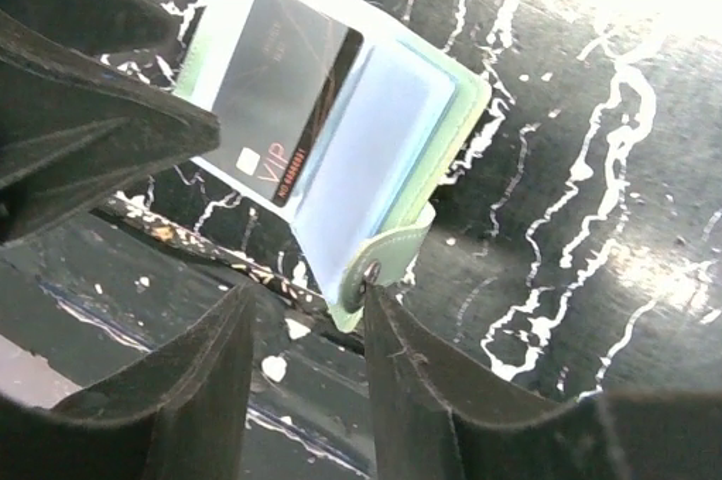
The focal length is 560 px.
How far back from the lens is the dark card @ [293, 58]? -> 9.3in.
